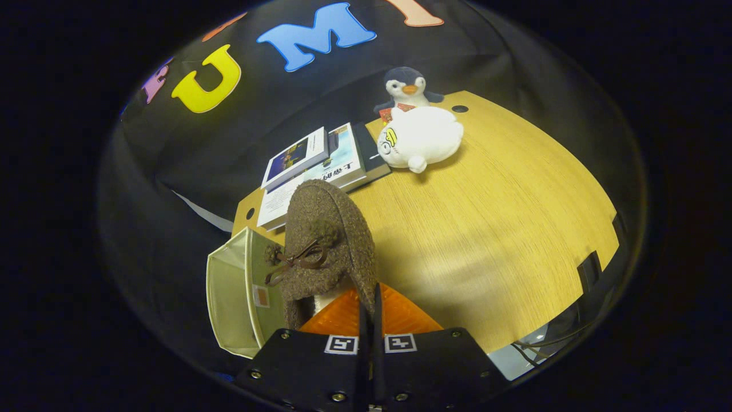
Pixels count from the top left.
distance from camera to the surface at (481, 298) (cm)? A rough figure will do.
23cm
How far away does the wooden table at (503, 229) sit from the point where this was shot (cm)? A rough figure will do.
27cm
Quick sanity check: the white plush seal at (420, 137) more than 70cm out from the camera? Return a boolean.
false
Which one is closer to the lens, the pale translucent storage box at (226, 285) or the surface at (263, 202), in this image?
the pale translucent storage box at (226, 285)
Who is nearer to the camera, the surface at (230, 224) or the surface at (394, 252)?
the surface at (394, 252)
From the camera, how far is the penguin toy at (406, 86) (cm)? A rough figure will do.
33cm
Guess how far the surface at (333, 318) is from the lens. [cm] A rough figure will do.
9cm
Estimate the distance that separates the penguin toy at (406, 86) and the pale translucent storage box at (226, 285). [cm] A rough figure will do.
67cm
